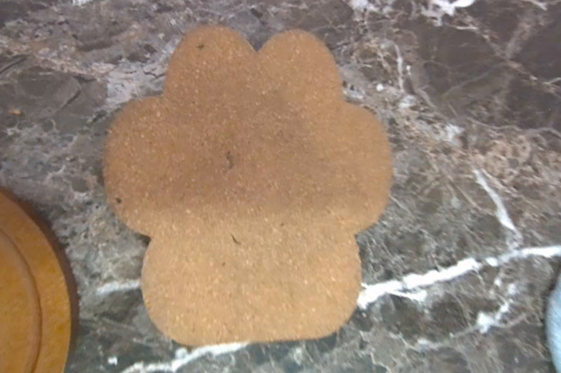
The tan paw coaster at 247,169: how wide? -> Approximately 11.6 cm.
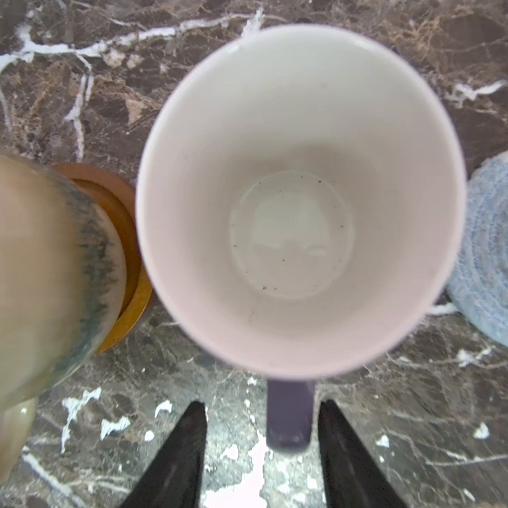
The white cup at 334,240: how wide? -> Approximately 8.5 cm.
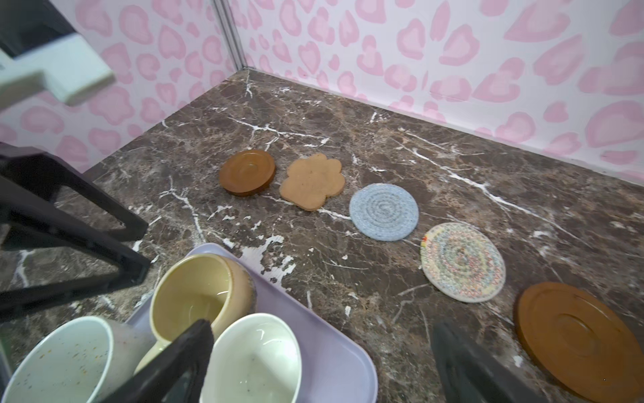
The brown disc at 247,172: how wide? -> Approximately 10.8 cm.
